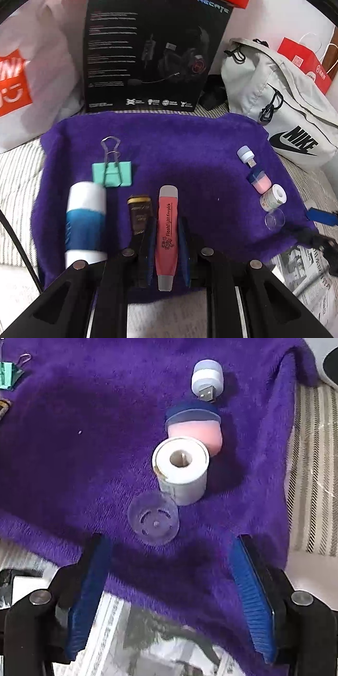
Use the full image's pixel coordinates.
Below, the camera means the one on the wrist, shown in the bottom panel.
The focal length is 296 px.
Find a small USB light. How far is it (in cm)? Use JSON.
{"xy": [207, 376], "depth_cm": 20.1}
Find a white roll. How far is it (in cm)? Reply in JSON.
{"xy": [180, 468], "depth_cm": 15.4}
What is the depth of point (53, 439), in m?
0.21
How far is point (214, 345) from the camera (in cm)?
23.0
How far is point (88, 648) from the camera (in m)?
0.14
